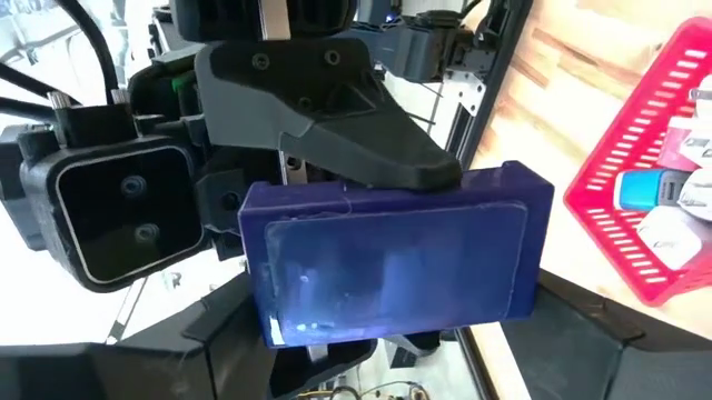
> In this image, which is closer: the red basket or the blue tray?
The blue tray.
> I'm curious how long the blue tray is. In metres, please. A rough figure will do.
About 0.06 metres.
